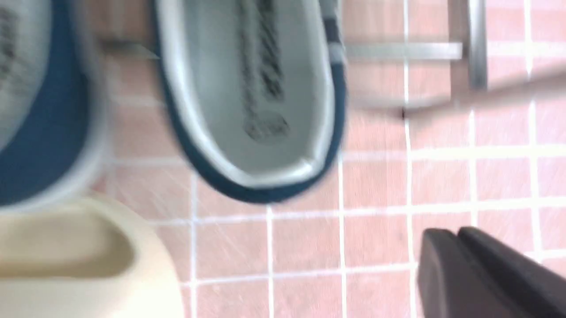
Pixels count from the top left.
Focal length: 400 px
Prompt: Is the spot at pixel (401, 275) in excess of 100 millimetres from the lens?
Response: yes

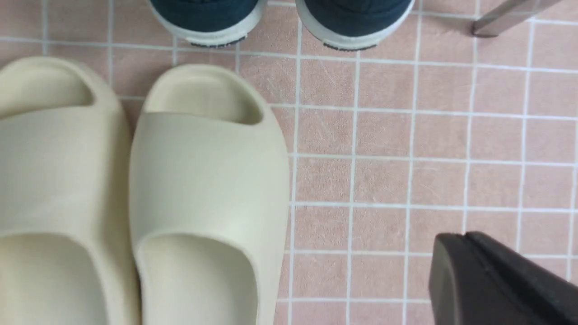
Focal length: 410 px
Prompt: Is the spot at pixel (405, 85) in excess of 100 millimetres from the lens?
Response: yes

